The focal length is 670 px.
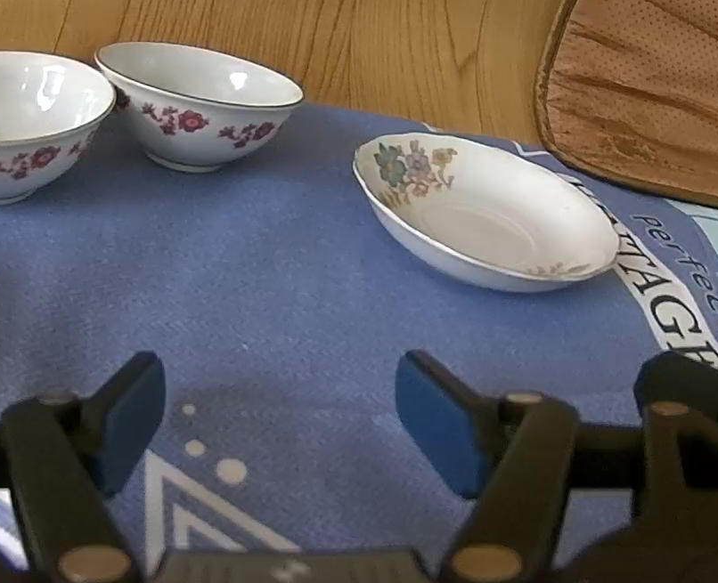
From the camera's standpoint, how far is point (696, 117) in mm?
459

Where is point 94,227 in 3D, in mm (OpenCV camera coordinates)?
(-93, -22, 221)

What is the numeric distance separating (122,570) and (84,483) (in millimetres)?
17

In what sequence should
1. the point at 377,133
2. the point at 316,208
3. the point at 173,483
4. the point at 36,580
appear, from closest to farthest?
the point at 36,580 < the point at 173,483 < the point at 316,208 < the point at 377,133

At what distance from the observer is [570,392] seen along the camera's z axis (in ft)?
0.705

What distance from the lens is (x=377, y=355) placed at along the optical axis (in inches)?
8.19

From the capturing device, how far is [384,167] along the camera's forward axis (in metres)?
0.289

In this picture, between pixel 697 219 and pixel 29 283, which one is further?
pixel 697 219

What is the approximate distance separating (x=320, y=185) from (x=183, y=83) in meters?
0.082

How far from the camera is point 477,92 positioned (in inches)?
16.63

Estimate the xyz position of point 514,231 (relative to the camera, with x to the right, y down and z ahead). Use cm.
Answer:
(7.0, -2.6, 29.4)

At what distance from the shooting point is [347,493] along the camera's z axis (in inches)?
6.49

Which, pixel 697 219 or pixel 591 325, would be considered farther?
pixel 697 219

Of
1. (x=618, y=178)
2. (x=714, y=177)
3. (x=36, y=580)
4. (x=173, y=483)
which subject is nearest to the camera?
(x=36, y=580)

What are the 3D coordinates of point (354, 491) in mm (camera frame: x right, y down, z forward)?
(0, 52, 165)

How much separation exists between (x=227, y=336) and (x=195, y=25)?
0.822 feet

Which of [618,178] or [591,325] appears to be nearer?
[591,325]

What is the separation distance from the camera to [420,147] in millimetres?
309

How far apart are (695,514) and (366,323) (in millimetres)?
155

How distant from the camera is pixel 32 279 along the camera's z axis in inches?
7.54

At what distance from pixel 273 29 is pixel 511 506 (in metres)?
0.367

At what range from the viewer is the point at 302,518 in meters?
0.156

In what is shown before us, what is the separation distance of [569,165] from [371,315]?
232 millimetres
